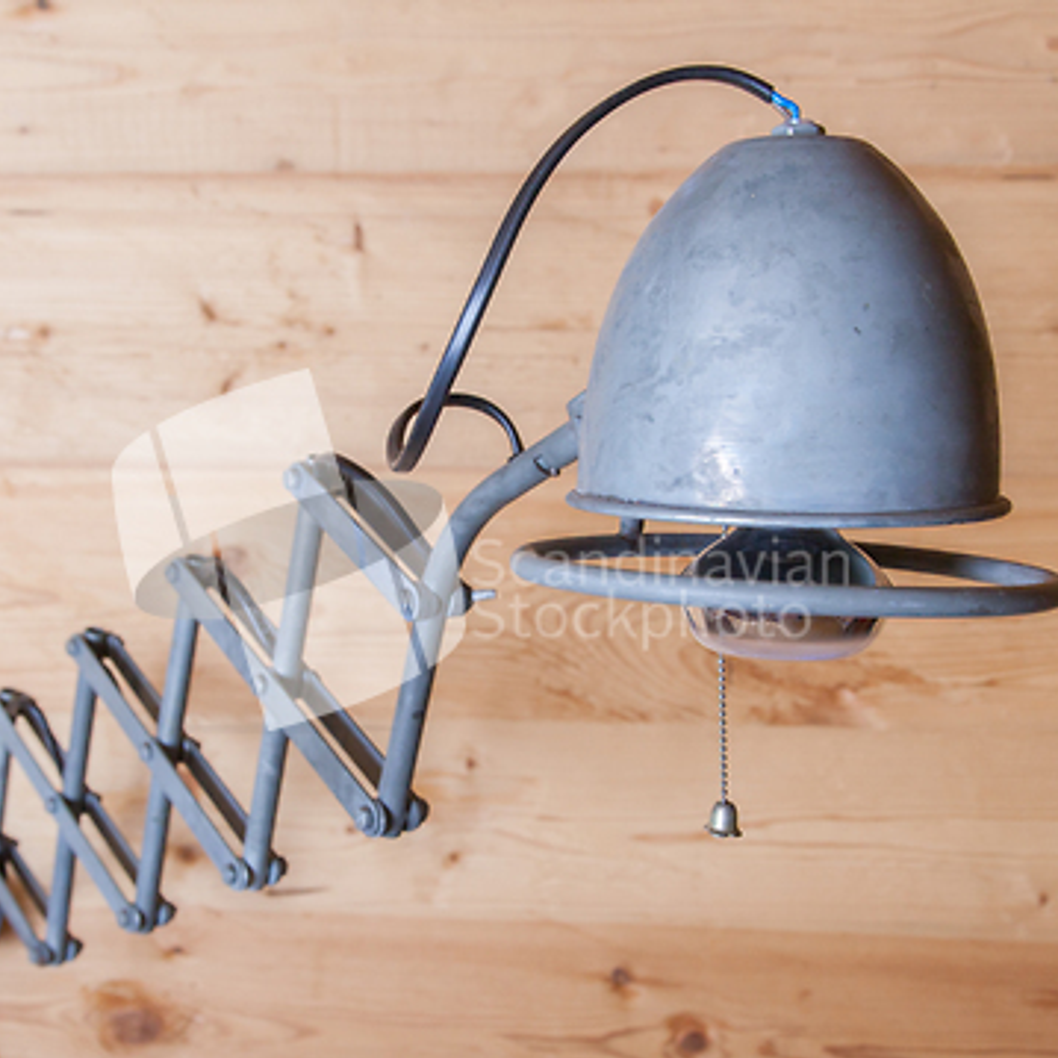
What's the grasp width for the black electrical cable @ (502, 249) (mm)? I'd estimate 8 millimeters.
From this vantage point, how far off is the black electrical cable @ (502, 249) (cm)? The depth is 62.1 centimeters.
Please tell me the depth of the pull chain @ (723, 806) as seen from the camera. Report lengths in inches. Depth: 25.8 inches.
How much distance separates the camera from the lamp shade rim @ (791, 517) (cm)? That's 49.4 centimeters.
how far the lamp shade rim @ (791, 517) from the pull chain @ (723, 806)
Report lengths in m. approx 0.210 meters
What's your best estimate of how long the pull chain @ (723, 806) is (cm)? Best guess, 8.8 centimeters.
